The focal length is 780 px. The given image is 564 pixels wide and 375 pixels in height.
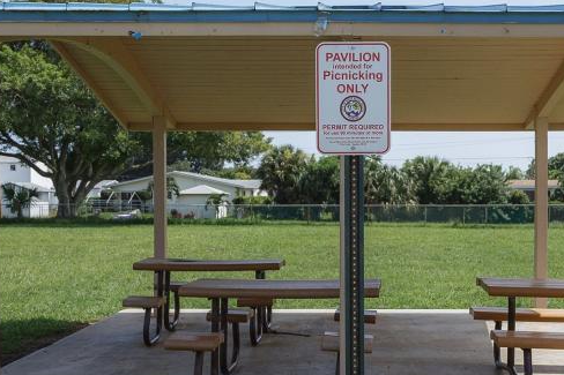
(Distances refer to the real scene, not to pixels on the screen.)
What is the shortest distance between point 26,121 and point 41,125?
2.20ft

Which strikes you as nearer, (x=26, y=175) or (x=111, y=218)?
(x=111, y=218)

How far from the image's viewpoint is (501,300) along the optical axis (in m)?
12.1

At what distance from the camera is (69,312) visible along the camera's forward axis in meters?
10.9

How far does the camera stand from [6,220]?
40985mm

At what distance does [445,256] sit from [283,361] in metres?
13.2

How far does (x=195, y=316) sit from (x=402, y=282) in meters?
5.53

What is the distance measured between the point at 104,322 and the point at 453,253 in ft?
42.6

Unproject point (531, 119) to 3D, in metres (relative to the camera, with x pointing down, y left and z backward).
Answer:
(-0.80, -2.92, -8.96)

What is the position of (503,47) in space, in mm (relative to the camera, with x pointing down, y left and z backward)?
(-1234, -1953, -6781)

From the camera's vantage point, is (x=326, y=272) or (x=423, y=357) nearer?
(x=423, y=357)

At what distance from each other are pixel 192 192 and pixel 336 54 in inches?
2289

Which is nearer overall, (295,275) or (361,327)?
(361,327)

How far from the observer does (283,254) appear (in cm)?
2062

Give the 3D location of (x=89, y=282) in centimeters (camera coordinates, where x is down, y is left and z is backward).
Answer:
(175, 351, -1465)

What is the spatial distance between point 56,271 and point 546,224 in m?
11.0

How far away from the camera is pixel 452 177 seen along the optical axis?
4776cm

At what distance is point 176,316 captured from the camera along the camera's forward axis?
9.17 meters

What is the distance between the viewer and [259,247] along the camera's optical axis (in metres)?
23.2

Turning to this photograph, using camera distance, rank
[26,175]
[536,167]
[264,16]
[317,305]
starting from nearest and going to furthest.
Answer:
1. [264,16]
2. [536,167]
3. [317,305]
4. [26,175]

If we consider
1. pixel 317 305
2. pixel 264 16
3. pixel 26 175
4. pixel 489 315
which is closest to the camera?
pixel 264 16

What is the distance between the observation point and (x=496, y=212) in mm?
35493

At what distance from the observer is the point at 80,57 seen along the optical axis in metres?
7.45
